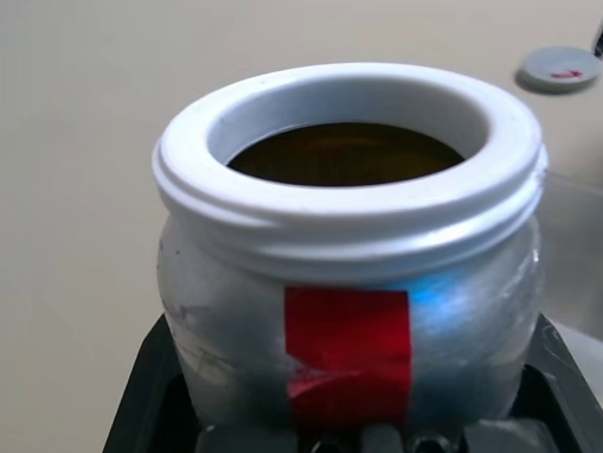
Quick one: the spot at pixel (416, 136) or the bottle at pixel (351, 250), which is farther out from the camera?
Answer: the spot at pixel (416, 136)
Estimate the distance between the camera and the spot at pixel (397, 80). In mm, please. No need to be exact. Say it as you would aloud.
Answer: seventy-seven millimetres
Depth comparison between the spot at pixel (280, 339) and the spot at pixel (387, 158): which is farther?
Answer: the spot at pixel (387, 158)
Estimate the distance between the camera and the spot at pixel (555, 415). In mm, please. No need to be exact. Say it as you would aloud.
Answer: seventy-two millimetres
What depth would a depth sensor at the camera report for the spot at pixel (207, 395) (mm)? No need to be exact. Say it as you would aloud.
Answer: seventy-three millimetres
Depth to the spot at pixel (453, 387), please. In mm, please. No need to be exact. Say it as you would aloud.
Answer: sixty-three millimetres
